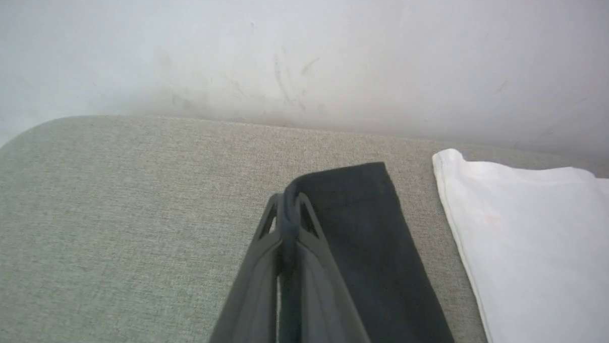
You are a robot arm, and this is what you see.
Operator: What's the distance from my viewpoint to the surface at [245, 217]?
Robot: Seen from the camera, the surface at [245, 217] lies at a depth of 19.7cm.
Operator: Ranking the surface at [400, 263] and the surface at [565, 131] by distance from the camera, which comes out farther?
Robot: Between the surface at [400, 263] and the surface at [565, 131], the more distant from the lens is the surface at [565, 131].
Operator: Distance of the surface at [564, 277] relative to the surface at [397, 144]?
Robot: The surface at [397, 144] and the surface at [564, 277] sit about 16.7cm from each other.
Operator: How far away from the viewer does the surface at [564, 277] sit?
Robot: From where the picture was taken, the surface at [564, 277] is about 17.5cm away.
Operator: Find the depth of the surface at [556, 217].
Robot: The estimated depth of the surface at [556, 217] from the camera is 20.7cm.
